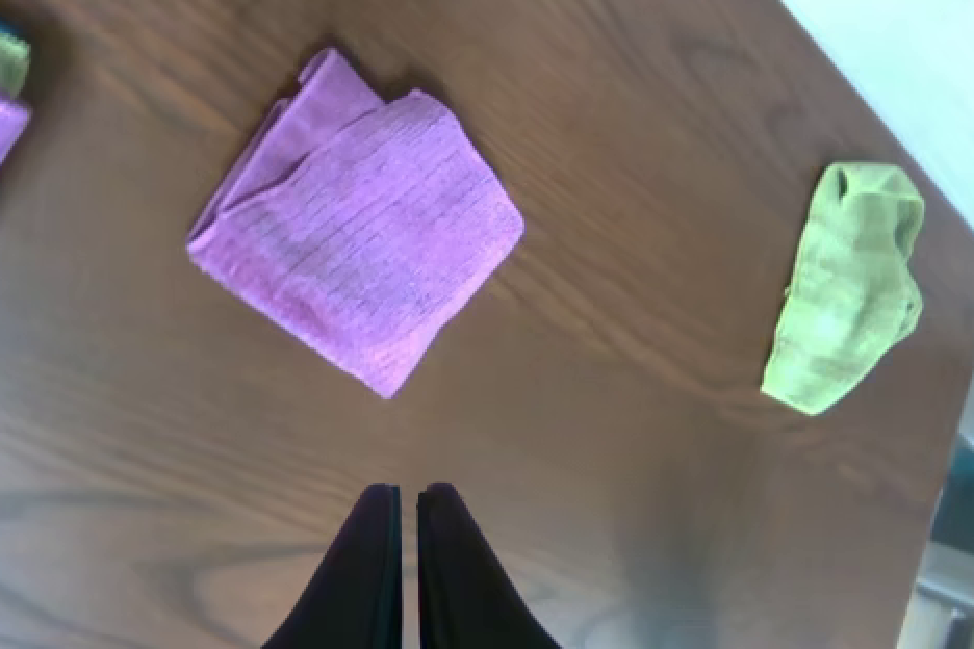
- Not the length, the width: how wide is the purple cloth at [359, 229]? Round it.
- 0.14 meters
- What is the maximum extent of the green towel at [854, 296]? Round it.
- 0.24 meters
